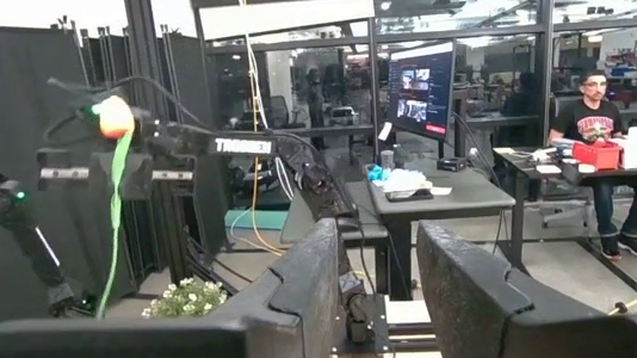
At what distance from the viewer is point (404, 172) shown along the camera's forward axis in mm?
1476

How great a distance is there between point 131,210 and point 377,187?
6.903 feet

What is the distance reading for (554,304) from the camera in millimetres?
59

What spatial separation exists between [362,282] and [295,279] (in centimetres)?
77.2

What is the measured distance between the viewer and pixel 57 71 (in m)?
2.307

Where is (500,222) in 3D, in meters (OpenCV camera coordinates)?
(1.588, 0.379, 3.264)

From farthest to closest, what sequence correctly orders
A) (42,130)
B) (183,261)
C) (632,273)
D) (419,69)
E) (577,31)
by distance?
(577,31) > (632,273) > (42,130) > (419,69) > (183,261)

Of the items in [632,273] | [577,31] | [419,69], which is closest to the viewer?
[419,69]

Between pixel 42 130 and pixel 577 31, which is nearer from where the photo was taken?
pixel 42 130

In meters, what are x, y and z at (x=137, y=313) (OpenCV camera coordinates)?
(-1.177, 0.877, 2.630)

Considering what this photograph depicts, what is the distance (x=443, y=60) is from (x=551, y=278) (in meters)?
2.136

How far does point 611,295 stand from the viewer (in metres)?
2.334

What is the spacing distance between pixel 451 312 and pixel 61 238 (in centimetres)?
275.2

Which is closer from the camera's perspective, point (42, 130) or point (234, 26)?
point (42, 130)

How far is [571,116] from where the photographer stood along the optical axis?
2665mm

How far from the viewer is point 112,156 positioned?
501 mm

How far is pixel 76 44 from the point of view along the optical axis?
2421mm

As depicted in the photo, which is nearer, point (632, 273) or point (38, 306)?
point (38, 306)

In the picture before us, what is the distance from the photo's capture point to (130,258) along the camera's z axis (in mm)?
2872

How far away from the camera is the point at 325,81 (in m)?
3.671

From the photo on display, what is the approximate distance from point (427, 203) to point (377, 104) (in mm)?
2293

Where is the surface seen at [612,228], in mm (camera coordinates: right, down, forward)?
(2219, 375, 2748)

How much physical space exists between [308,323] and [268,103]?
3.779m
